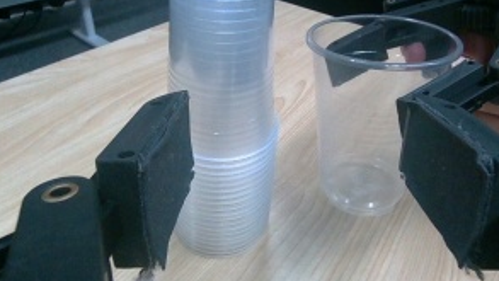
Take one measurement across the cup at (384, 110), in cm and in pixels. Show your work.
True size ≈ 11.0 cm
Endpoints: (384, 16), (384, 213)
Size in the image = 213 - 16 = 197 px
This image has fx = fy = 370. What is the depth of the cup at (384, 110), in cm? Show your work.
Depth = focal length · true size / size in the image = 370 · 11.0 / 197 = 20.7 cm
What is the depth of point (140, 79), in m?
0.43
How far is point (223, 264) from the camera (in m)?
0.24
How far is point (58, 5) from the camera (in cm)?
202.9
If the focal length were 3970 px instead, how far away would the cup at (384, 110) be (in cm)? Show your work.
Depth = focal length · true size / size in the image = 3970 · 11.0 / 197 = 221.7 cm
